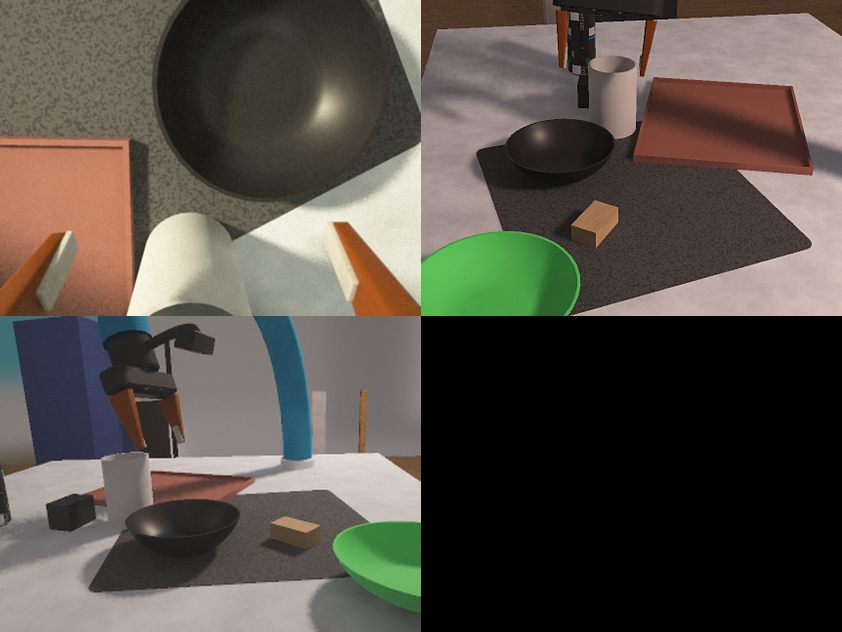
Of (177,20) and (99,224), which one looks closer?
(177,20)

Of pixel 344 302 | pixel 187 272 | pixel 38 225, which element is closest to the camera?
pixel 187 272

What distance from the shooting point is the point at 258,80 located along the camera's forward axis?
23.9 cm

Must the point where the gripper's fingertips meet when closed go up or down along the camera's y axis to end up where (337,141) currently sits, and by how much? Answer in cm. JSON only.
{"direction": "up", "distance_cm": 4.1}

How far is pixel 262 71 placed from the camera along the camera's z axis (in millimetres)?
238

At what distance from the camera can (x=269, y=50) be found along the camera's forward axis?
235mm

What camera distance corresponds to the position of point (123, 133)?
0.245 m

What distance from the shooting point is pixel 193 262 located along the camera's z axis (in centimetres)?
18.9

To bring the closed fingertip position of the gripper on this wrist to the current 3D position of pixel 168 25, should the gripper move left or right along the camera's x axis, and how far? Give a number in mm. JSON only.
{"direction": "left", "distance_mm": 20}

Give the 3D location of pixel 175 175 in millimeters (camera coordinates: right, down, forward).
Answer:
(-27, 14, 255)

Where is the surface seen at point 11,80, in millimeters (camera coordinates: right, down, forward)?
(-141, -55, 232)

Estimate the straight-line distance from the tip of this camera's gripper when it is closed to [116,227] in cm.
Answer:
14.7

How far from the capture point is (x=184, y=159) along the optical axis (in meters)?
0.210

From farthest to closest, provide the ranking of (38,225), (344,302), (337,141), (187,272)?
1. (344,302)
2. (38,225)
3. (337,141)
4. (187,272)

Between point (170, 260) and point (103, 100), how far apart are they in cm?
12.4

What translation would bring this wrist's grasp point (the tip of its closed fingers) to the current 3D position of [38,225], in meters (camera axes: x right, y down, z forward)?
(-0.128, 0.022, 0.123)

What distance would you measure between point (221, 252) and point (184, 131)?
3.29 inches

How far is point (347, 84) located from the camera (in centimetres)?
22.7

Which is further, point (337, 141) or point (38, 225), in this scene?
point (38, 225)

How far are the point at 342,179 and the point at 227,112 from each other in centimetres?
10.8

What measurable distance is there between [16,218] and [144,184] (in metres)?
0.101

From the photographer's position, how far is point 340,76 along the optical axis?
9.04 inches

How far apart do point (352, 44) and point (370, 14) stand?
0.023 meters

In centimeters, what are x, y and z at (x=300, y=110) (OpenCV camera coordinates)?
(6.8, -3.5, 24.5)

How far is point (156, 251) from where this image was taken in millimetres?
214

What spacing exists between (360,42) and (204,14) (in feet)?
0.334

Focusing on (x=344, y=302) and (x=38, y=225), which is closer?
(x=38, y=225)
